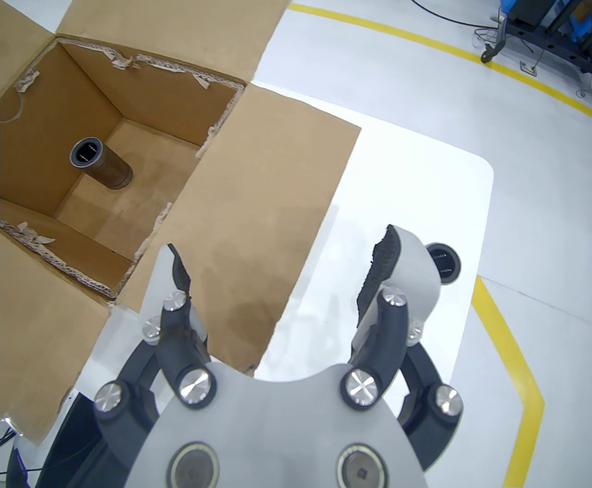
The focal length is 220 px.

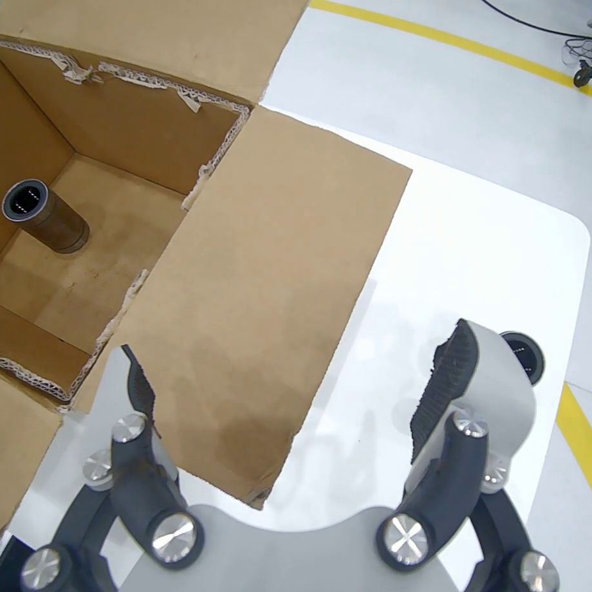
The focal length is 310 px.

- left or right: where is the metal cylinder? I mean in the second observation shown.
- Left
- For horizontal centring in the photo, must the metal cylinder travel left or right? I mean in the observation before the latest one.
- Right
